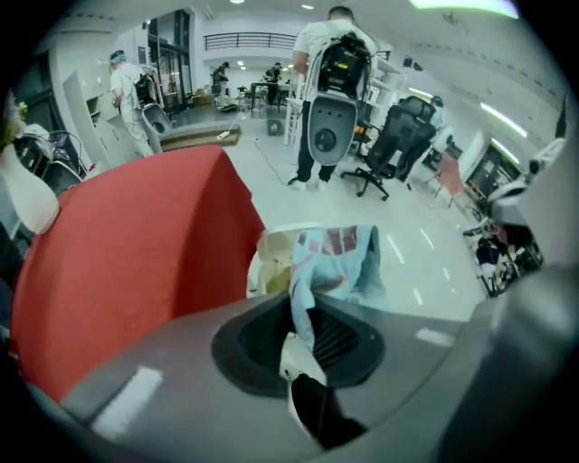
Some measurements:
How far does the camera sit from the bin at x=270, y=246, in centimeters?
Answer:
Approximately 36.7 centimeters
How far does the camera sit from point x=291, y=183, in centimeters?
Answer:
Approximately 141.3 centimeters
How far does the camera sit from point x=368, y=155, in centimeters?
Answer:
Approximately 122.3 centimeters
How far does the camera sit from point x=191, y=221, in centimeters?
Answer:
Approximately 10.1 centimeters
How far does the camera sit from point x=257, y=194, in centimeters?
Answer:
Approximately 130.0 centimeters
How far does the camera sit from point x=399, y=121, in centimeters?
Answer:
Approximately 78.0 centimeters
